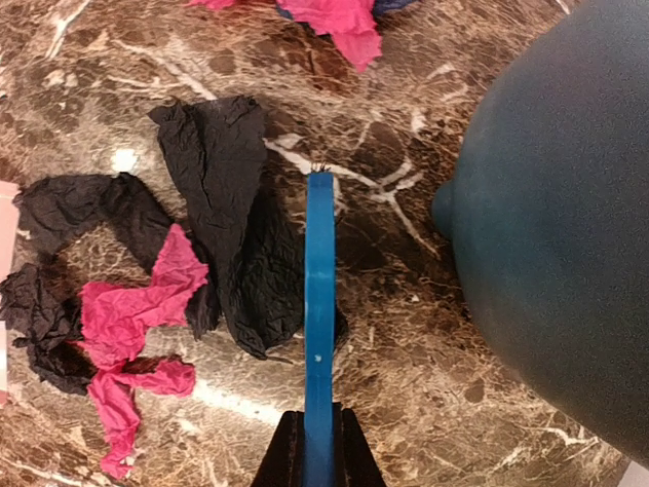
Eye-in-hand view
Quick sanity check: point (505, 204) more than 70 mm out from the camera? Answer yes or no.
yes
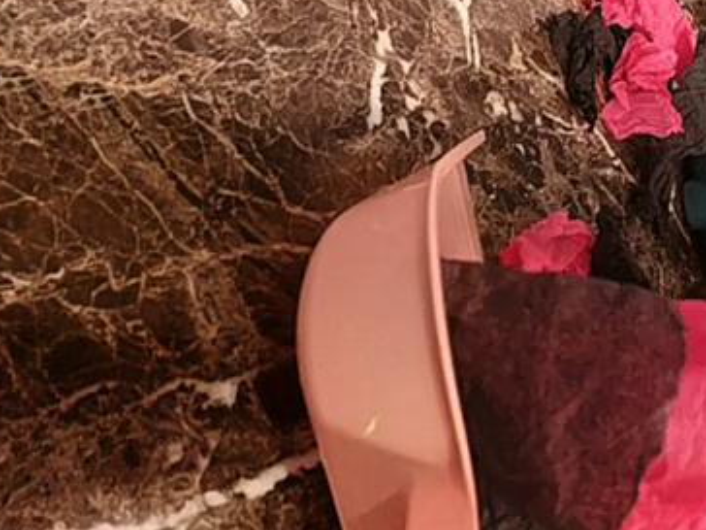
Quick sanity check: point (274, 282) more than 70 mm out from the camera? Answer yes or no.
yes
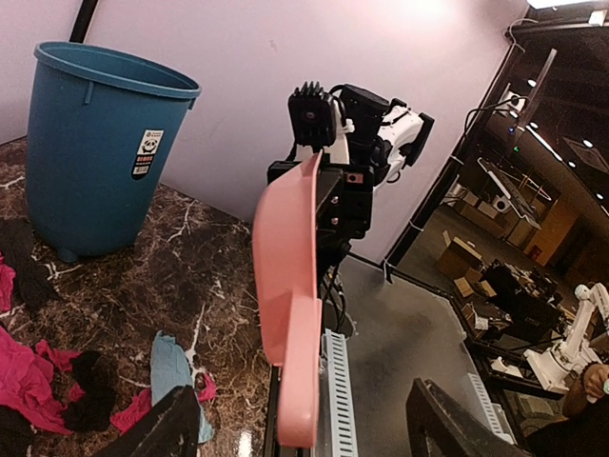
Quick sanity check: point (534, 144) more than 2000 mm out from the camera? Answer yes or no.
yes
